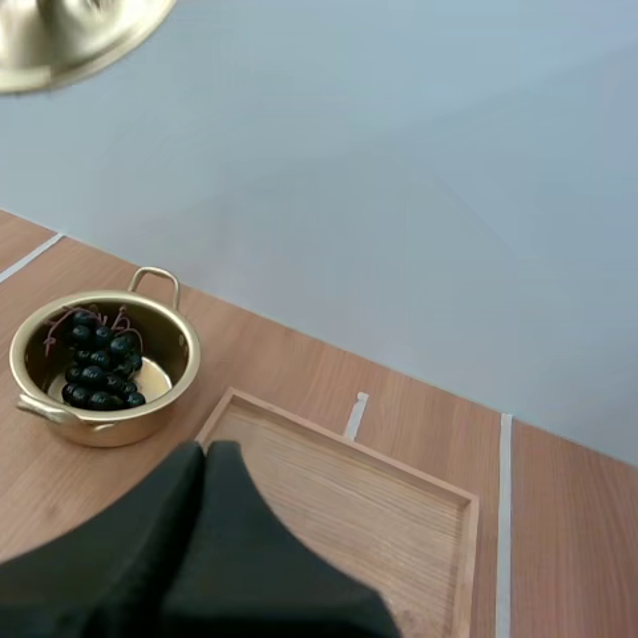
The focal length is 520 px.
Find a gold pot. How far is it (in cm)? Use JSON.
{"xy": [173, 348], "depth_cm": 50.6}
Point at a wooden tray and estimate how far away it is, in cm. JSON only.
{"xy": [394, 525], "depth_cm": 45.2}
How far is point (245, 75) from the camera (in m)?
0.480
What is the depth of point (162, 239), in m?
0.639
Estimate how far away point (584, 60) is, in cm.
37.9
